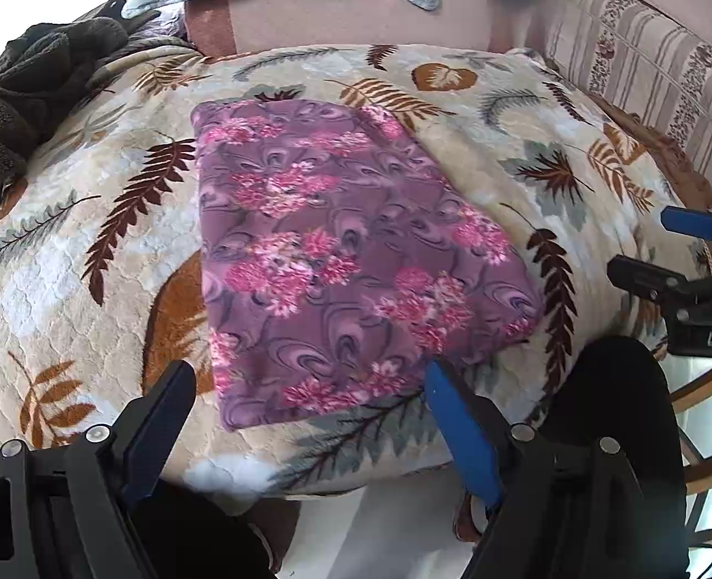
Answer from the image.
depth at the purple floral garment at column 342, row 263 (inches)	8.0
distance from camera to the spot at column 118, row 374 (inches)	7.3
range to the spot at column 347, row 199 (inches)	9.1
